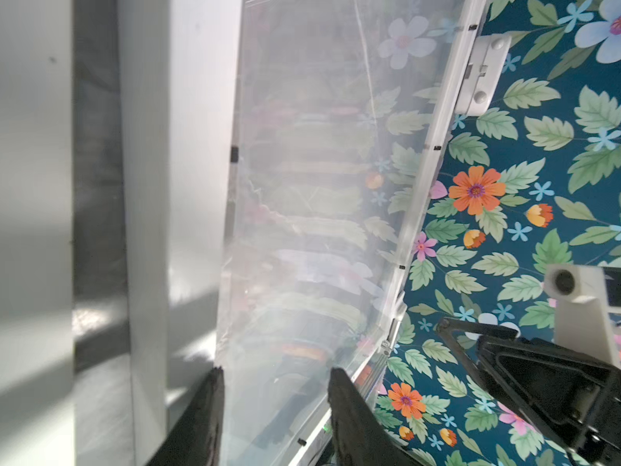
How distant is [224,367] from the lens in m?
0.135

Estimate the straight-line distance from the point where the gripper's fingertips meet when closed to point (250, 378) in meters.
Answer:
0.080

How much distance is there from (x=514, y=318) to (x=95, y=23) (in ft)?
2.298

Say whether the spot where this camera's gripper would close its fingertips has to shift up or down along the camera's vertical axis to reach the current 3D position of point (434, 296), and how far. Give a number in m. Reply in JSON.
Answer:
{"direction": "down", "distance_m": 0.085}

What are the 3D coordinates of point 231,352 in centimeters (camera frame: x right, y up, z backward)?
(-4.4, -6.1, -13.7)

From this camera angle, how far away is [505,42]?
357mm

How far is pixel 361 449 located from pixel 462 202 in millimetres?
594

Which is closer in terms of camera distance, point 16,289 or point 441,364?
point 16,289

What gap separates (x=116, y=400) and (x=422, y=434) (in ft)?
2.692

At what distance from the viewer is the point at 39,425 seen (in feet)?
0.220

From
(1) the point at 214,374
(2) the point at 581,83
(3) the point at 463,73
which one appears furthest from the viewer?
(2) the point at 581,83

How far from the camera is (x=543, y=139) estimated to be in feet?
1.608

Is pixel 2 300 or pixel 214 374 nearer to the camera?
pixel 2 300

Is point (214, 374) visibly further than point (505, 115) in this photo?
No

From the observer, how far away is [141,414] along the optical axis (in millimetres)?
89

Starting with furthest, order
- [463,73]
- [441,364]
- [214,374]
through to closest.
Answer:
[441,364]
[463,73]
[214,374]

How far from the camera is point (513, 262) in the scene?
21.28 inches

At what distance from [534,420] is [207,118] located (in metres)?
0.299

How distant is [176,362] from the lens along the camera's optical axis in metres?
0.076

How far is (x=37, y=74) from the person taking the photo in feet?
0.162

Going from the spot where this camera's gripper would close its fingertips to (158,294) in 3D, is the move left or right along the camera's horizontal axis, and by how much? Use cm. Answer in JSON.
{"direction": "left", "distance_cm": 3.1}

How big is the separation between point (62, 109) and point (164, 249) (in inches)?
1.49

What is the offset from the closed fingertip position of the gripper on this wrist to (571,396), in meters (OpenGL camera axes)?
(0.197, -0.057, -0.114)

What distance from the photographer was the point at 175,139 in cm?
5.8

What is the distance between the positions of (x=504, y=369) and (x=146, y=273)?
11.32 inches

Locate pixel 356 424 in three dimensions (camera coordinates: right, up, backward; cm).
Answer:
(1.2, -4.6, -6.8)

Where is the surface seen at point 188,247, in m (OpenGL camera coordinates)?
(-0.034, -0.004, -0.068)
